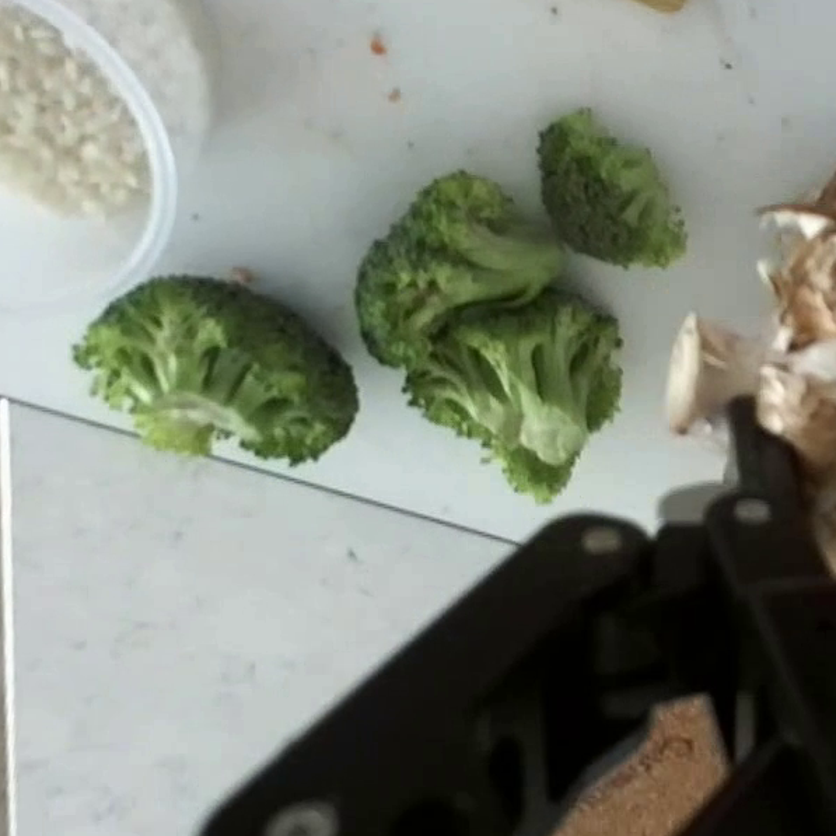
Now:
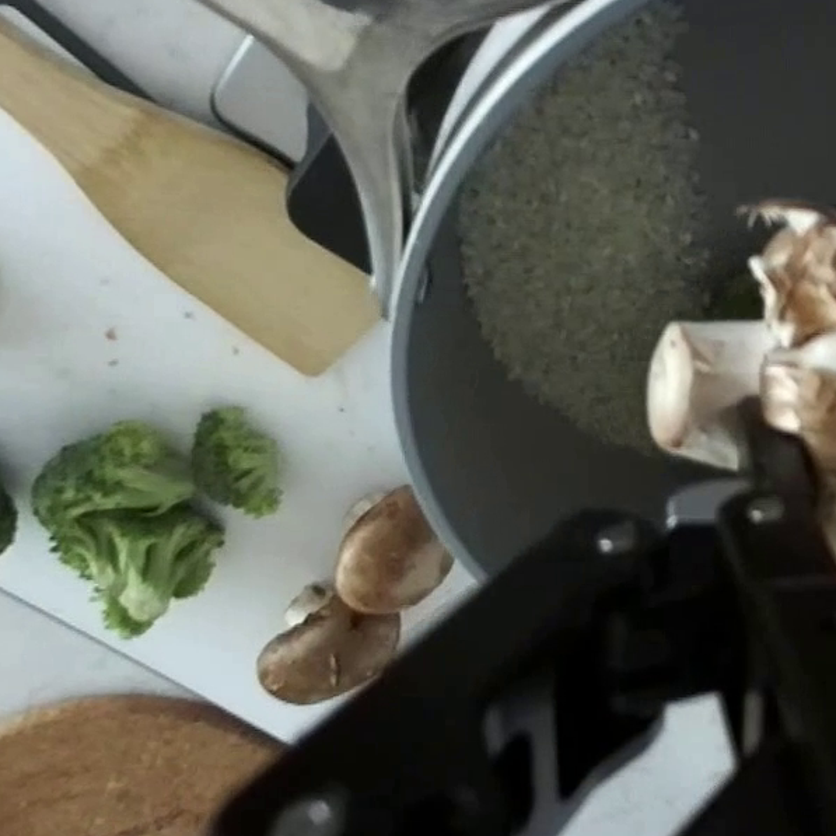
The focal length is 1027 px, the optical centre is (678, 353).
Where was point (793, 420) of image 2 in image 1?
moved
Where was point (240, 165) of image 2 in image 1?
out of view
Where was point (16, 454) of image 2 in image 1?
[321, 294]
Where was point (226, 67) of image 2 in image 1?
out of view
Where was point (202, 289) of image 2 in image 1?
out of view
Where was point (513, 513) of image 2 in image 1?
out of view
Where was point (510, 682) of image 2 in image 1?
on the gripper
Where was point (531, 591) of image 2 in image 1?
on the gripper
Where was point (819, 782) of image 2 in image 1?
on the gripper
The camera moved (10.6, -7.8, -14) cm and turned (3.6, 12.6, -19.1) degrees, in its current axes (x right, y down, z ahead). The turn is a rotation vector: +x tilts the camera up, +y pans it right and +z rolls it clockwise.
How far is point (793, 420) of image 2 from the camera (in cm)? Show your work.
In image 1: it moved, so can't triangulate
Estimated depth ~ 14.6 cm
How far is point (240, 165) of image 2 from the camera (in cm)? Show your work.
In image 1: out of view, so can't triangulate
Estimated depth ~ 33.2 cm
